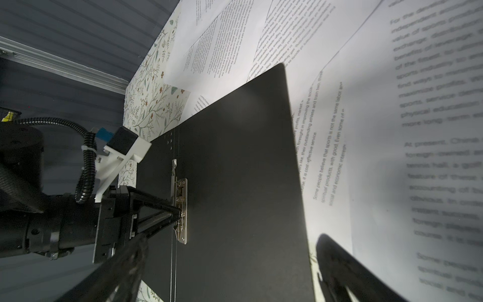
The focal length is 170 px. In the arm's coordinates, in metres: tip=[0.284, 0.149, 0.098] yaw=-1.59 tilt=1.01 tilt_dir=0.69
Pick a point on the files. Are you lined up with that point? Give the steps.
Files: at (392, 104)
Where the gripper would land if lowered vertically: (300, 221)
Gap right in the picture ≈ 0.076 m
Gap up in the picture ≈ 0.081 m
Picture right, in the arm's axes = (cos(yaw), sin(yaw)) = (cos(-1.59), sin(-1.59)) = (-0.019, -1.000)
Picture up, in the arm's axes = (-sin(yaw), cos(yaw)) = (1.000, -0.019)
Move = gap right × picture right + gap up × picture up = 0.076 × (-0.019, -1.000) + 0.081 × (1.000, -0.019) = (0.080, -0.078) m
Goal = tip + move = (0.284, 0.149) + (0.080, -0.078) = (0.364, 0.071) m
Length of the move = √(0.080² + (-0.078)²) = 0.112 m
Lined up (within 0.02 m)? 0.112 ≥ 0.02, so no
